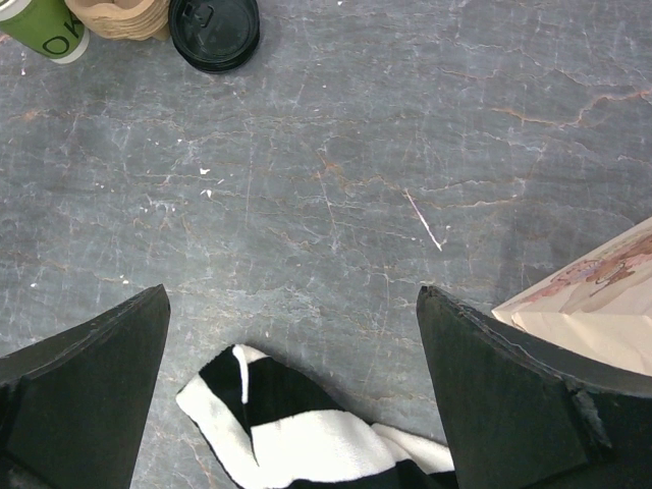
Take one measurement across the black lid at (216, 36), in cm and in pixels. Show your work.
Physical size ≈ 9.0 cm
Edge pixels: (172, 36), (259, 36)
Size in pixels = 259 − 172 = 87 px
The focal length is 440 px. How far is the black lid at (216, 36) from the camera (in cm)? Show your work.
Depth = focal length × physical size / size in pixels = 440 × 9.0 / 87 = 45.5 cm
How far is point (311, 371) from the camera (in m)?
0.424
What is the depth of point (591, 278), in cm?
28.2
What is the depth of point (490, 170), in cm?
42.5
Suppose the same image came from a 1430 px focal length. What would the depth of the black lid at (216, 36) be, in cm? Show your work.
Depth = focal length × physical size / size in pixels = 1430 × 9.0 / 87 = 147.9 cm
